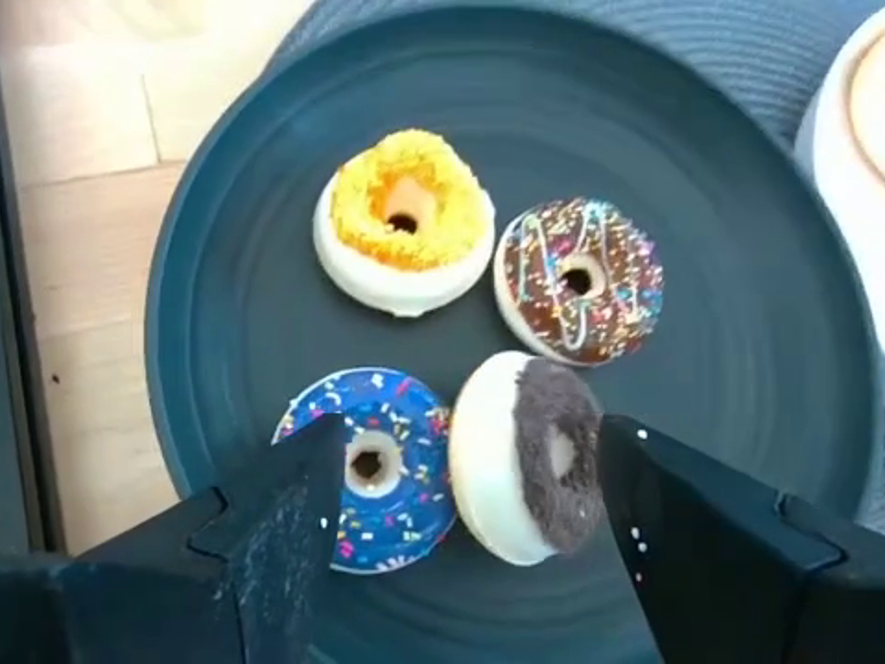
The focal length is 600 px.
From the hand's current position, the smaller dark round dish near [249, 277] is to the left.
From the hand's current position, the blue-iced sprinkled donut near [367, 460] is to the left.
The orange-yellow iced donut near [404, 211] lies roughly 8 centimetres from the fingertips.
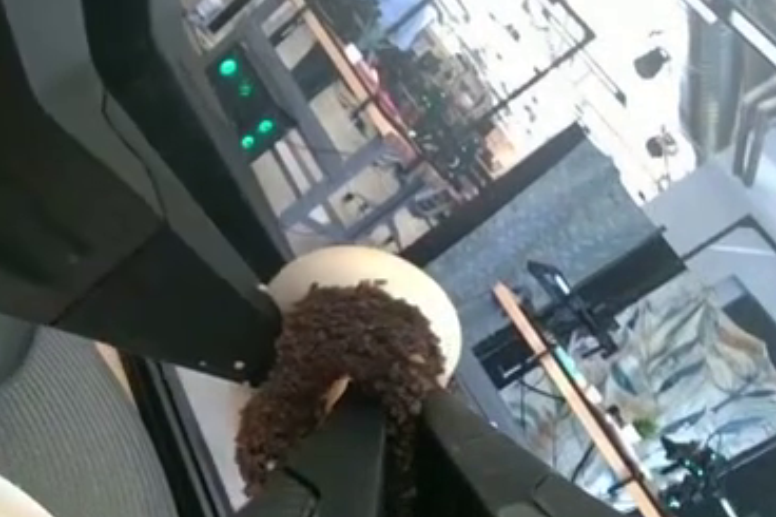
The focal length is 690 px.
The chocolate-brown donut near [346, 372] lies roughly 1 centimetre from the fingertips.
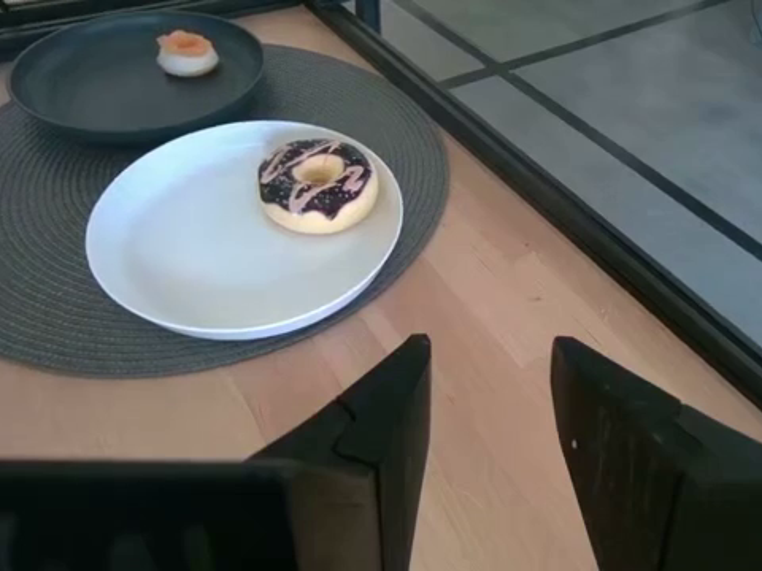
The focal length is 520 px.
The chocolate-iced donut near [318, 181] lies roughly 28 centimetres from the fingertips.
